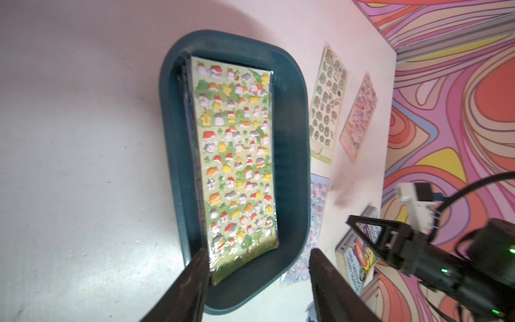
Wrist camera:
to point at the storage box located at (295, 125) how must the gripper move in left right and up down
Answer in millimeters. Use a full sentence.
Answer: The lateral and vertical move bringing the gripper in line with the storage box located at (295, 125) is 49mm right and 18mm up.
How far does the hand have to reach forward to get level with the storage box located at (295, 125) in millimeters? Use a full sentence.
Answer: Ignoring sideways offset, the storage box located at (295, 125) is ahead of the fingertips along the approach axis by 166mm.
